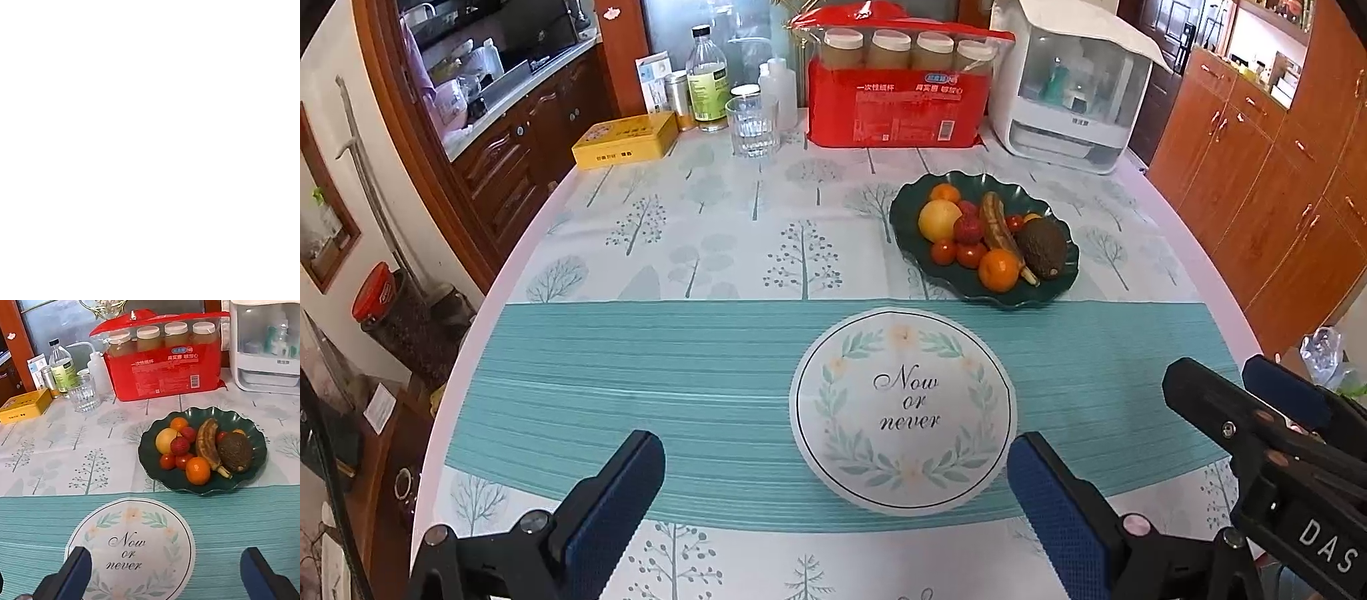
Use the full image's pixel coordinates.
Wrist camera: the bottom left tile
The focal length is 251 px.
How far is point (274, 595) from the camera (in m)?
0.083
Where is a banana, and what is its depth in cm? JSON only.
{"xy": [207, 446], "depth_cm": 43.0}
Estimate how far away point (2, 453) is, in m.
0.593
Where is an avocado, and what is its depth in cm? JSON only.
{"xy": [235, 453], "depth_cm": 40.1}
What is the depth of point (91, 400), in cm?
65.2
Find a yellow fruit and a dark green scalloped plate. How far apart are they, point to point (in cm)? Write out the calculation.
Yellow fruit: pixel (166, 440), depth ≈ 45.0 cm
Dark green scalloped plate: pixel (257, 446), depth ≈ 44.8 cm
Difference across the image ≈ 17.3 cm
Depth difference = 45.0 − 44.8 = 0.2 cm
Total distance = √(difference across the image² + depth difference²) = √(17.3² + 0.2²) = 17.3 cm
